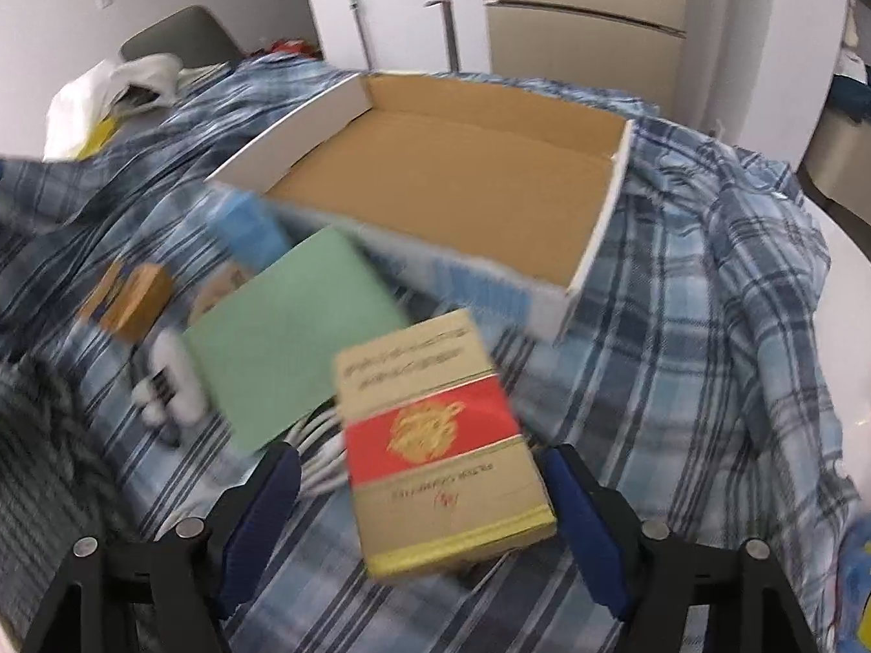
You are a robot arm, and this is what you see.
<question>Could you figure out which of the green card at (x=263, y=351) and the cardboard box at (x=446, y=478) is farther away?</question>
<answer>the green card</answer>
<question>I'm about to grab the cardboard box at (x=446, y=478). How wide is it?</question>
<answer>approximately 2.0in</answer>
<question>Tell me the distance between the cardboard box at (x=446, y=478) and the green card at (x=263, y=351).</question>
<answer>approximately 4.2in</answer>
